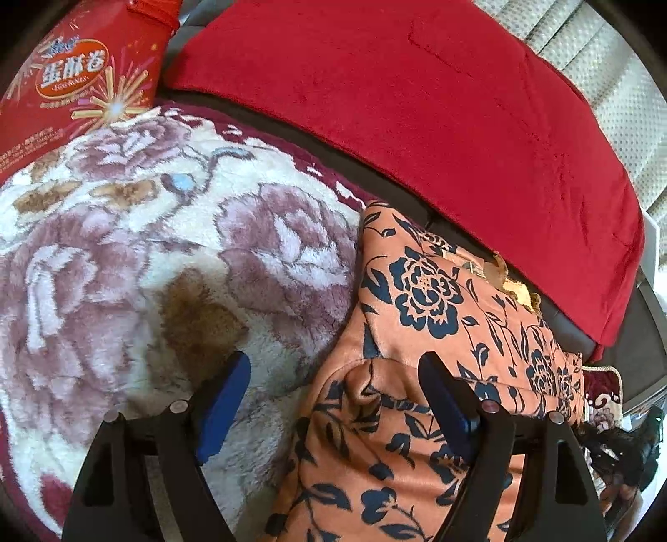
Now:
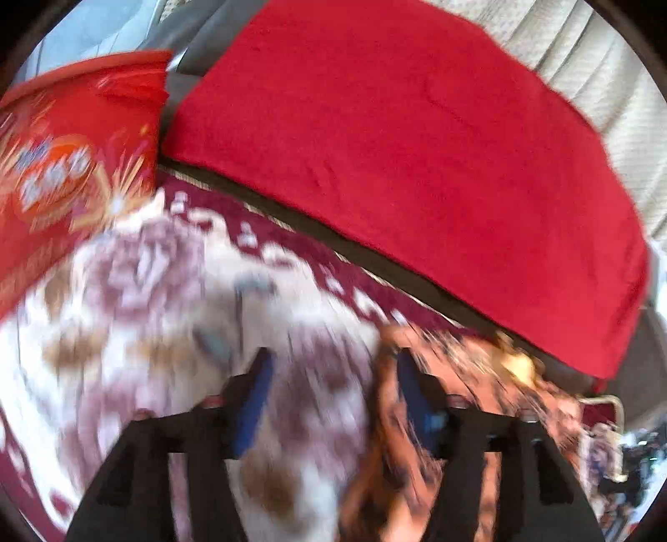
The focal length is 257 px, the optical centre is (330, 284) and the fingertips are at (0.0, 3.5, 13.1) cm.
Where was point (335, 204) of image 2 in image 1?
[322, 117]
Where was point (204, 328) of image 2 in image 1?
[174, 175]
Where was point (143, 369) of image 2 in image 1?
[103, 199]
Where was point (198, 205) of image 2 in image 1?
[190, 114]
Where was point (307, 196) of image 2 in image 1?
[295, 110]
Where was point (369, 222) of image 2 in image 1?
[354, 135]
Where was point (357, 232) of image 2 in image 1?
[343, 143]
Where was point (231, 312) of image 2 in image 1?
[206, 165]
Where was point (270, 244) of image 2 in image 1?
[254, 138]
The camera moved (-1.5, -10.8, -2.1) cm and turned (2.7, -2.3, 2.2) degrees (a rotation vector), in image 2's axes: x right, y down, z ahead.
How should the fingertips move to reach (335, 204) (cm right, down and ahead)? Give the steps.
Match in image 1: (322, 117)
Lens distortion: too large to triangulate
Depth by eye ~ 33.0 cm
Right of the camera ~ 0.7 cm
Down from the camera ~ -10.7 cm
Offset = (right, down, depth) - fingertips = (0.7, -10.7, 33.0) - (0.0, 3.5, 13.1) = (0.7, -14.2, 19.9) cm
If I closed now, would that point be between the fingertips? no
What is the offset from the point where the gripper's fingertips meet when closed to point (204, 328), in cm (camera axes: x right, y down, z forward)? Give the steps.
Match in image 1: (174, 175)
Lens distortion: too large to triangulate
Depth by eye ~ 18.8 cm
Right of the camera ~ -10.2 cm
Down from the camera ~ 3.5 cm
Offset = (right, down, depth) - fingertips = (-10.2, 3.5, 18.8) - (0.0, 3.5, 13.1) = (-10.2, 0.0, 5.7) cm
If I closed now, would that point be between the fingertips? no
